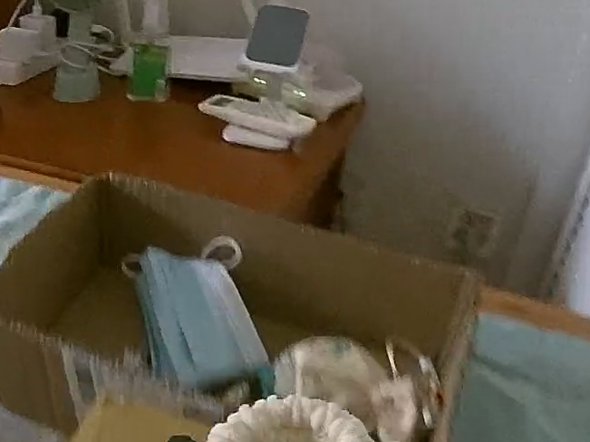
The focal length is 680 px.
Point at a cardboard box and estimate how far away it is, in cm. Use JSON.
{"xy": [58, 305], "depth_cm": 37.0}
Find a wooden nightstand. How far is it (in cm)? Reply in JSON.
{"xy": [18, 129], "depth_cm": 71.7}
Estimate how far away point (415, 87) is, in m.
0.920
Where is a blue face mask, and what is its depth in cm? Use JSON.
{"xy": [204, 342], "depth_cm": 34.1}
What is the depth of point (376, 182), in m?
1.020
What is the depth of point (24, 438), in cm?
31.5
